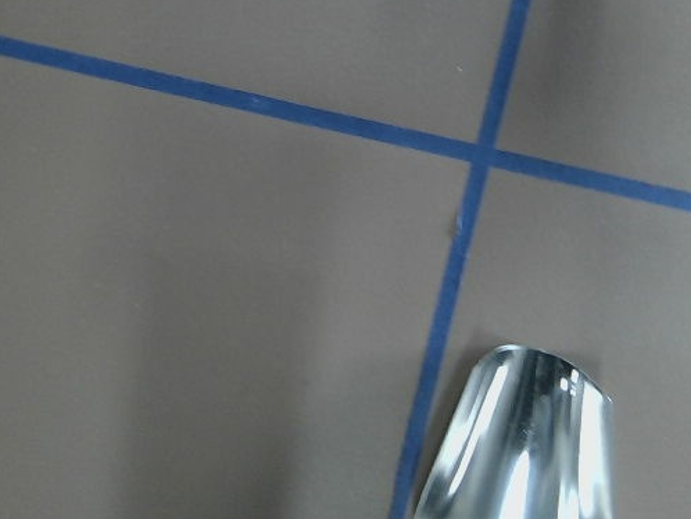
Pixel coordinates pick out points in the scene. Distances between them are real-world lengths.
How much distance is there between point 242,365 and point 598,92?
23.8 cm

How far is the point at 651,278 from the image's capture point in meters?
0.33

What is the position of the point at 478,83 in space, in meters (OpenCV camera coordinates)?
(0.070, -0.093, 0.333)

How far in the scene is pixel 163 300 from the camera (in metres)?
0.34

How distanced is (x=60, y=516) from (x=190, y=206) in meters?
0.18

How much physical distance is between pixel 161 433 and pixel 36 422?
66 millimetres

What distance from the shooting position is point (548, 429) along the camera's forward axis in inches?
12.74

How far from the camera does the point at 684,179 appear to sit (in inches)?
13.04

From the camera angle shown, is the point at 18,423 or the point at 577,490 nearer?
the point at 577,490

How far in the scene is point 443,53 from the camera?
0.33 metres

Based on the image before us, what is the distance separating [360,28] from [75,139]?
0.529 feet

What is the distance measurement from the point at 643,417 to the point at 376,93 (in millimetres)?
222

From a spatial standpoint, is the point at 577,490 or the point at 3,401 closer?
the point at 577,490

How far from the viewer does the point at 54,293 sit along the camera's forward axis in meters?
0.35

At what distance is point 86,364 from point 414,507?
0.621 ft

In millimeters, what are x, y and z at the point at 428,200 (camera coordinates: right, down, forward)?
(44, -31, 337)

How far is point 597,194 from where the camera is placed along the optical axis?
0.33 metres

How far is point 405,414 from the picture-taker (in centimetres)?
34.3

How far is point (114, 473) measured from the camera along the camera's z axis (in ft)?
1.15

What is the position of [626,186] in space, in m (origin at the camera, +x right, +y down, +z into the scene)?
(0.149, -0.039, 0.332)
